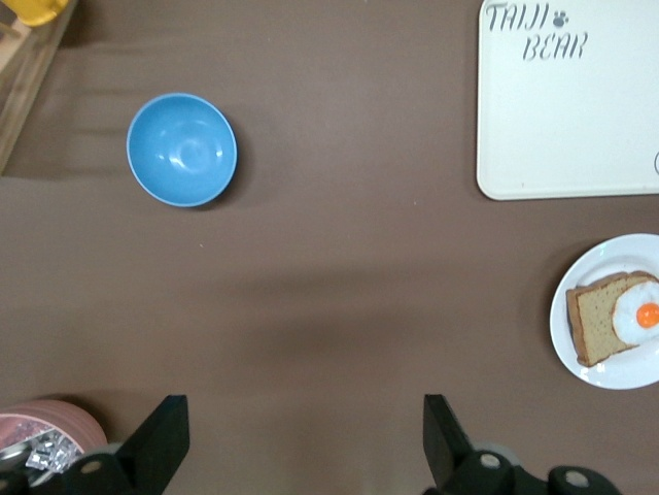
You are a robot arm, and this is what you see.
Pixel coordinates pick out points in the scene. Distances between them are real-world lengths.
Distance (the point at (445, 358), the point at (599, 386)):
24.0 cm
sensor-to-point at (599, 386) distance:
59.4 cm
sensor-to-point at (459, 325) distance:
58.0 cm
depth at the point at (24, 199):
54.6 cm
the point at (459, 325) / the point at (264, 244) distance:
30.5 cm
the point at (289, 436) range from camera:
60.9 cm
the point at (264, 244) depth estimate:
55.8 cm
